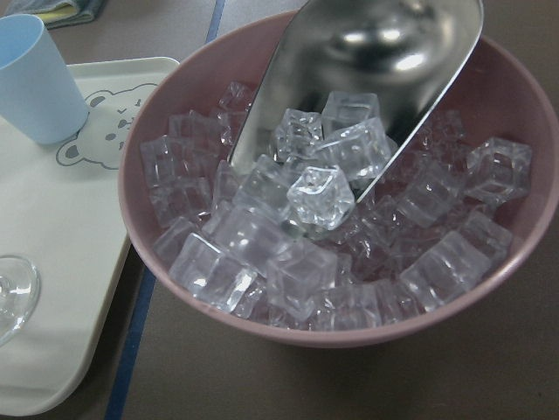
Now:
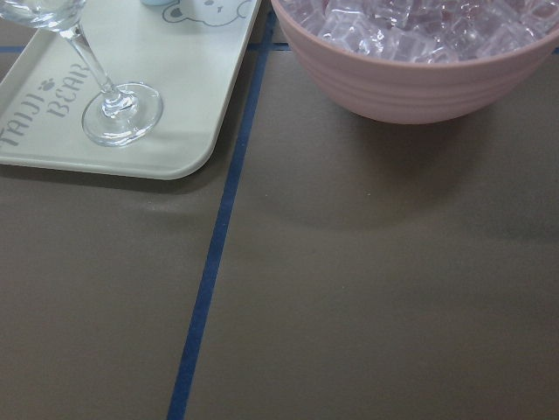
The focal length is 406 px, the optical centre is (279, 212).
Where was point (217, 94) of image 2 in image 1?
[107, 268]
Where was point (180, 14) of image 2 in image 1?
[76, 153]
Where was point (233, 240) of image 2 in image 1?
out of view
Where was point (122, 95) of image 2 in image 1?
out of view
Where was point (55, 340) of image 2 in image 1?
out of view
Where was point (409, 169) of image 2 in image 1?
[342, 384]
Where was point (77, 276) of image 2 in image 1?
out of view
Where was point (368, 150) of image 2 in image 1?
[290, 352]
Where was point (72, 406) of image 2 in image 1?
out of view
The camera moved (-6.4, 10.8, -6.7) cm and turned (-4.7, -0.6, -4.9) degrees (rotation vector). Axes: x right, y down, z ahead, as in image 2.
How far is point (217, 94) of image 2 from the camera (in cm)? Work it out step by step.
Same point in image 1: (107, 268)
Lens distortion: small
Corrected for the turn = (107, 268) rotated by (4.7, 0.6, 4.9) degrees = (110, 220)
Disparity in y = 220 − 94 = 126 px
Pixels from centre = 220 − 212 = 8 px
Depth = (focal length × move down − pixels from centre × move ahead) ÷ disparity = (406 × 10.8 − 8 × (-6.7)) ÷ 126 = (4384.8 − (-53.6)) ÷ 126 = 4438.4 ÷ 126 = 35.2 cm
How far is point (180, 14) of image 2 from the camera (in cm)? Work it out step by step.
Same point in image 1: (76, 153)
Lens distortion: small
Corrected for the turn = (76, 153) rotated by (4.7, 0.6, 4.9) degrees = (85, 102)
Disparity in x = 85 − 180 = -95 px
Pixels from centre = 85 − 279 = -194 px
Depth = (focal length × move right − pixels from centre × move ahead) ÷ disparity = (406 × (-6.4) − (-194) × (-6.7)) ÷ (-95) = (-2598.4 − 1299.8) ÷ (-95) = -3898.2 ÷ (-95) = 41.0 cm
